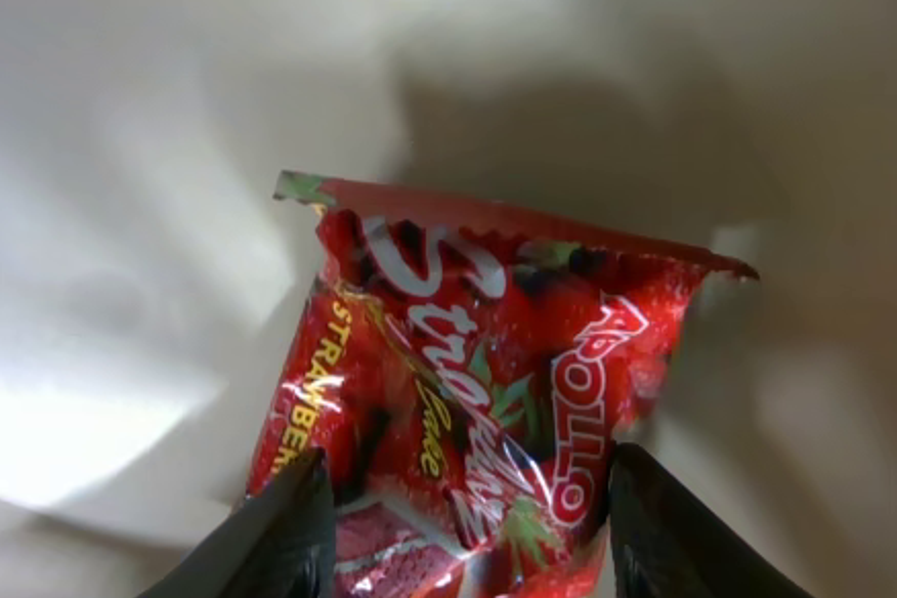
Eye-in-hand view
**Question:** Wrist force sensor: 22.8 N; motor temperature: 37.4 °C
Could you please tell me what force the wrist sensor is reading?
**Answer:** 22.8 N

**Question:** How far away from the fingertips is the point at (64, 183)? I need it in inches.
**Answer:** 2.8

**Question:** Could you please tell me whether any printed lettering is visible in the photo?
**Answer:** Yes, there is.

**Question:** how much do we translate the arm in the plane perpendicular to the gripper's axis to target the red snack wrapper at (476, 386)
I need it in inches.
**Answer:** right: 0.0 and up: 0.9

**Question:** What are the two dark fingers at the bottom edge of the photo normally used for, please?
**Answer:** They are normally used for gripping and holding objects so a robot can pick them up.

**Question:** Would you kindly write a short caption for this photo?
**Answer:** A shiny red Apollo strawberry cake packet sits between two dark gripper fingers against a pale, blurry background.

